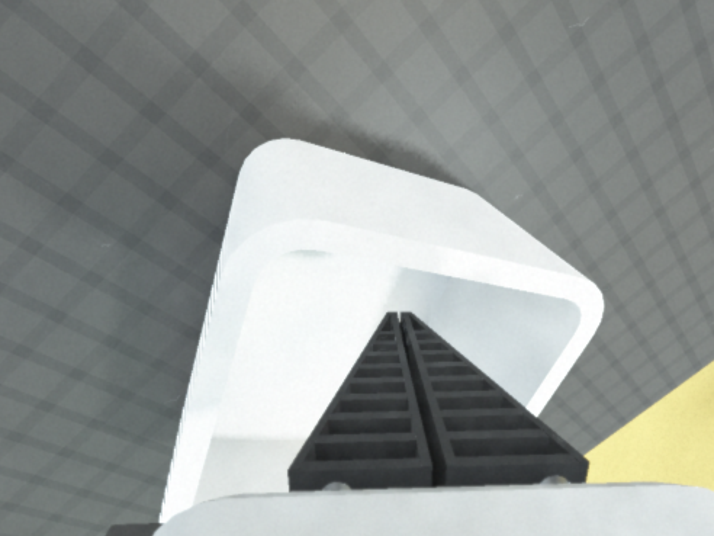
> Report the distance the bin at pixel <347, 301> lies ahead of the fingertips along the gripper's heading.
approx. 4.9 centimetres
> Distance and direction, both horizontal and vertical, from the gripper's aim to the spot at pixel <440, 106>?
right by 2.0 centimetres, then up by 7.7 centimetres
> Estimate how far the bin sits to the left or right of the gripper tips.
left by 2.0 centimetres
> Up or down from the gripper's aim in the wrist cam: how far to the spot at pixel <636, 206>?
up by 2.5 centimetres
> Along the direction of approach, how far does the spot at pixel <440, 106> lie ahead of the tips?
approx. 4.5 centimetres
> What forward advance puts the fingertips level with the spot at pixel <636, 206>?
approx. 8.0 centimetres
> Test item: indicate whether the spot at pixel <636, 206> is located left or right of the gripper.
right
